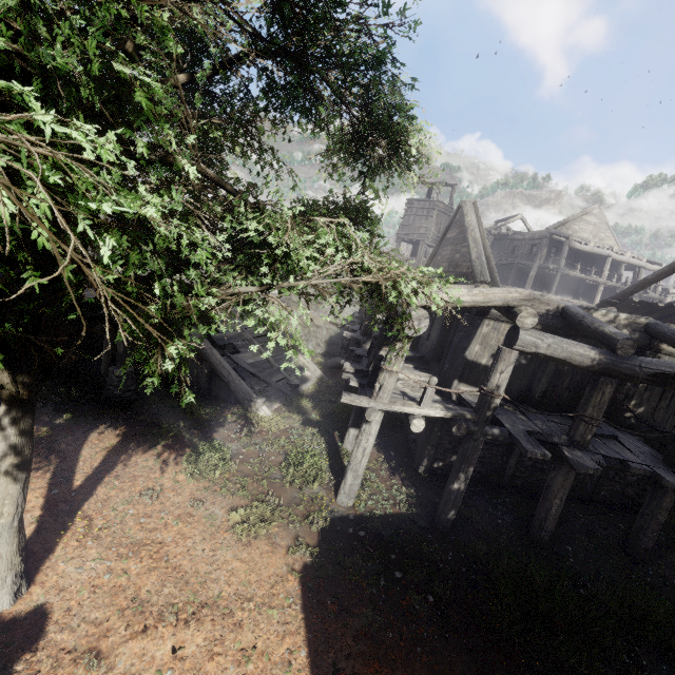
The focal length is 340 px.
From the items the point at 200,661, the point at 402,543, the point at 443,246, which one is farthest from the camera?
the point at 443,246

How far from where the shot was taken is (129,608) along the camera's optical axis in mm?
5348

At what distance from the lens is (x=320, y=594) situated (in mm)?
6055

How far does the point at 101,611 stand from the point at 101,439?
17.1ft

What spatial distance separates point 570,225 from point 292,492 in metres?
33.0

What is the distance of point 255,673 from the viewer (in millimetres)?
4781

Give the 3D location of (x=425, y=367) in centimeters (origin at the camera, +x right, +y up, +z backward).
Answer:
(303, -104, -1162)

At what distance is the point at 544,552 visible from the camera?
7840 millimetres

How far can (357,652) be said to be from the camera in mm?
5250

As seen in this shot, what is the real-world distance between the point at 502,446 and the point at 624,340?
14.5ft

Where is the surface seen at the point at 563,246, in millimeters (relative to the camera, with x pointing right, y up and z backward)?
(18224, 7349, -27188)

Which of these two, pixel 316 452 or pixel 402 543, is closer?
pixel 402 543

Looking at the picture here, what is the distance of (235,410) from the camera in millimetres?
12148

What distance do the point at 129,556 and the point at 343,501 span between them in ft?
14.7

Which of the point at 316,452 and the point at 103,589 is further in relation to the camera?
the point at 316,452

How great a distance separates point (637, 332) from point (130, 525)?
43.4ft

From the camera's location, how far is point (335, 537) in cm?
734

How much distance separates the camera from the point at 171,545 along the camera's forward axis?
6.52 metres

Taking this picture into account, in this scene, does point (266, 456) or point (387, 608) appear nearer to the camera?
point (387, 608)

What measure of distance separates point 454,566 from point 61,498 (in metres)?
8.45

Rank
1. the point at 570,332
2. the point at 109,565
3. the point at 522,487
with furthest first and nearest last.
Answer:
1. the point at 522,487
2. the point at 570,332
3. the point at 109,565

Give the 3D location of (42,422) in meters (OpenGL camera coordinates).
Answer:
(-8.44, -2.43, -9.66)

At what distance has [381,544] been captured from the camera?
735 cm
